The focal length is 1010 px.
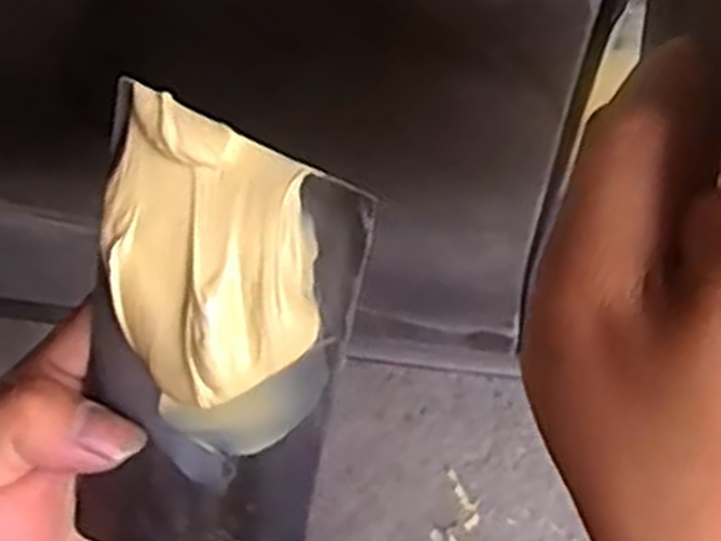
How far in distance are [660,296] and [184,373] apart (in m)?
0.130

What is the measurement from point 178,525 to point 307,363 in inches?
2.79

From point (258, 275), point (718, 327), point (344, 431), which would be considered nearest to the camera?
point (718, 327)

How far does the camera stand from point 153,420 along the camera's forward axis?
11.19 inches

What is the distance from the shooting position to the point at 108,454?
273 millimetres

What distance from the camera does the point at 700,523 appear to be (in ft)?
0.562

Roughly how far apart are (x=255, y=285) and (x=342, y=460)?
0.744 metres

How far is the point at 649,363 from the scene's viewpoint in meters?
0.166

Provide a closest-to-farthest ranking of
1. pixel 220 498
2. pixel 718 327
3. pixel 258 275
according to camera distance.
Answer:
1. pixel 718 327
2. pixel 258 275
3. pixel 220 498

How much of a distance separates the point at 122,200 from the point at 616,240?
0.432 feet

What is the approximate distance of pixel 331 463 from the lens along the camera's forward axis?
3.177ft

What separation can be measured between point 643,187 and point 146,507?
18.3 centimetres

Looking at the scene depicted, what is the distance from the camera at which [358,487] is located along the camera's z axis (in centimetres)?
95.7

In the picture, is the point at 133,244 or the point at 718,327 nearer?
the point at 718,327

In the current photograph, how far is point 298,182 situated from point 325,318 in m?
0.035

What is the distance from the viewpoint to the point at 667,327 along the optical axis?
0.165m

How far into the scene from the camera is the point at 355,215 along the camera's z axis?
0.247 meters

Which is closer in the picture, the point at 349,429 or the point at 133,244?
the point at 133,244

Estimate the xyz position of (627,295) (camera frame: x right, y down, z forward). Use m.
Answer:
(0.045, 0.004, 0.170)

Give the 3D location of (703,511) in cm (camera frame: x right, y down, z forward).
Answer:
(5.8, 4.1, 17.0)

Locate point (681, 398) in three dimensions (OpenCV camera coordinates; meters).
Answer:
(0.052, 0.021, 0.163)

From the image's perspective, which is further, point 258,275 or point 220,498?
point 220,498

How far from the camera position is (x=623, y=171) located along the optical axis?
0.583 feet
